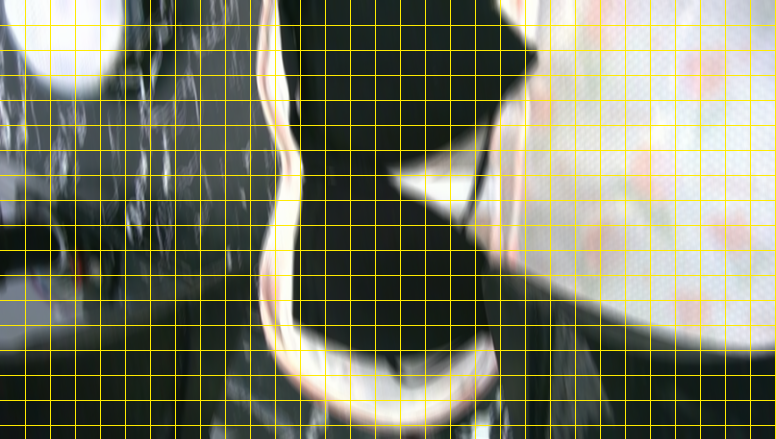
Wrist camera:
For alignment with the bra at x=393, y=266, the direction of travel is right.
